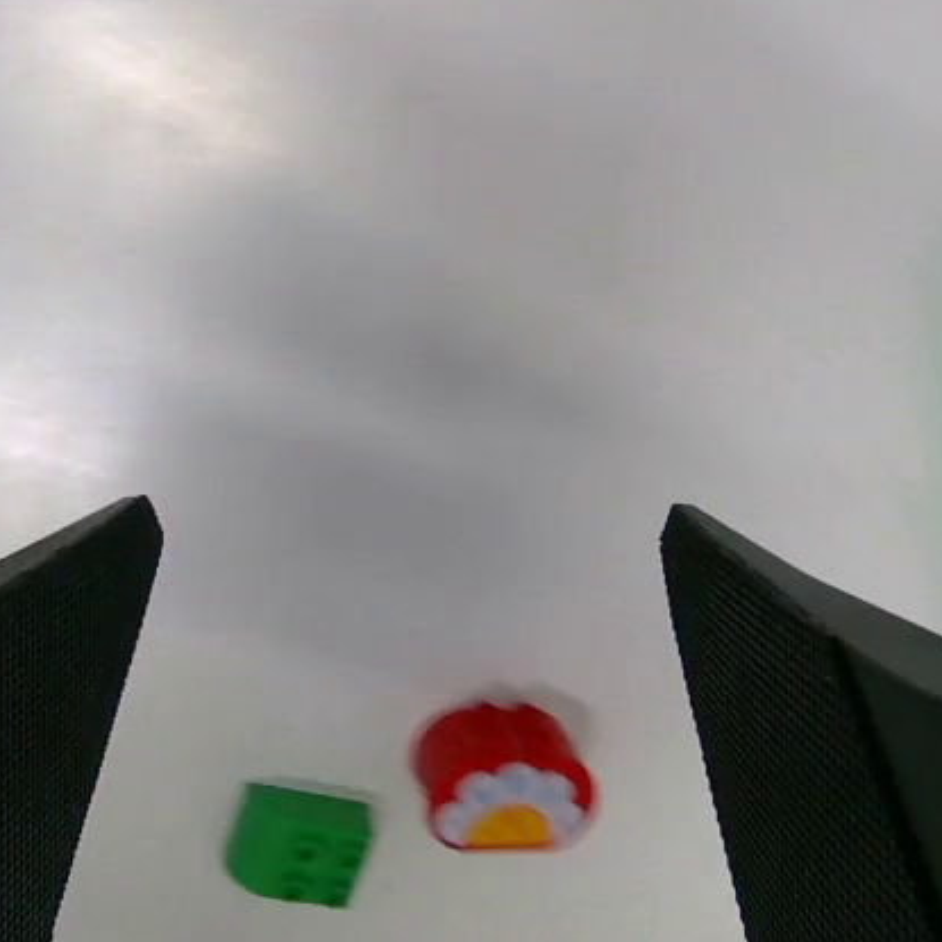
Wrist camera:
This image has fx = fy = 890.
From the camera's view, if a tape measure were pulled out from the gripper to reach the loose green brick at 298,843, which way would it extend, right or left? left
As the wrist camera sees it, which direction, left or right, takes the gripper away from contact with the loose green brick at 298,843? right
